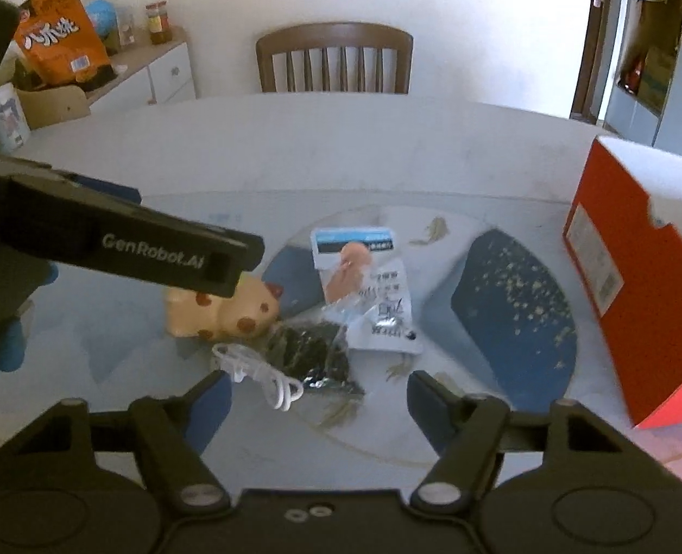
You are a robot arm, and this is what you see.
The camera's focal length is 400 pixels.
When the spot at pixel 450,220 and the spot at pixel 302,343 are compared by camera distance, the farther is the spot at pixel 450,220.
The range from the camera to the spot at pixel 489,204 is 384 millimeters.
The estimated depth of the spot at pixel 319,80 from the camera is 1125 millimeters.
